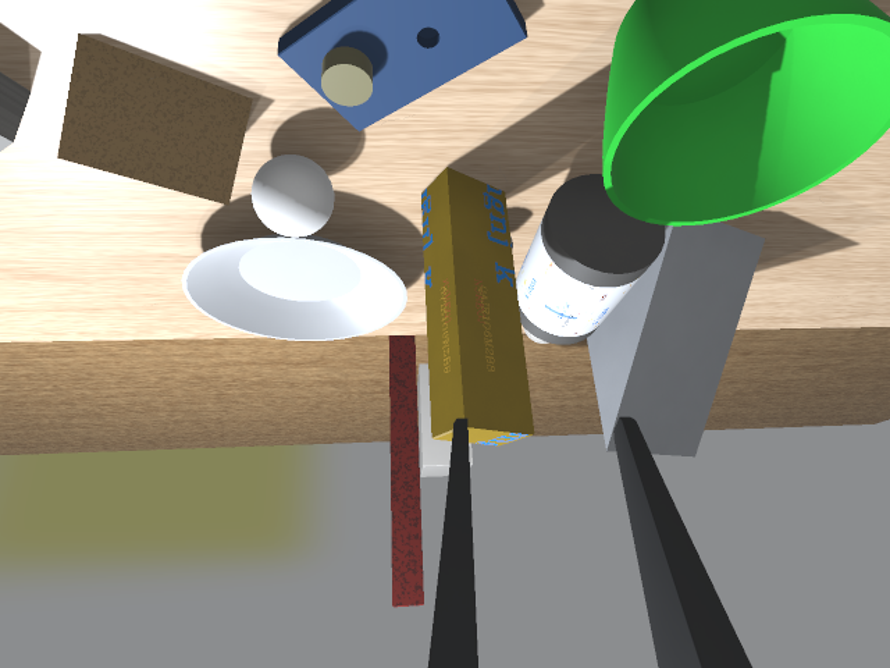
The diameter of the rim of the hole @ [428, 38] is 0.9cm.
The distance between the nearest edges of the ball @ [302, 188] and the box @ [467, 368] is 5.2cm.
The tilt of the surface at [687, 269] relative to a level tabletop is 54°.
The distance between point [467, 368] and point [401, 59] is 13.9cm.
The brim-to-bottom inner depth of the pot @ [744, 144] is 6.0cm.
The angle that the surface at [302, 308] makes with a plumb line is 64°.
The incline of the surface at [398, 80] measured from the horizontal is 0°.
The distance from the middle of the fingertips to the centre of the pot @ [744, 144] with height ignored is 10.2cm.
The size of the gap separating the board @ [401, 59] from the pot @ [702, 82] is 3.7cm.
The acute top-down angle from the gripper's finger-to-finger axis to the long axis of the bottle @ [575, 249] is 84°.
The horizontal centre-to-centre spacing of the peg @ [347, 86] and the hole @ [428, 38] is 3.7cm.
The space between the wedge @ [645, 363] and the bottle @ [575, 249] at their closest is 0.4cm.
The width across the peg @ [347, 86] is 2.2cm.
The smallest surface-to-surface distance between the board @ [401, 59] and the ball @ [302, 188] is 3.1cm.
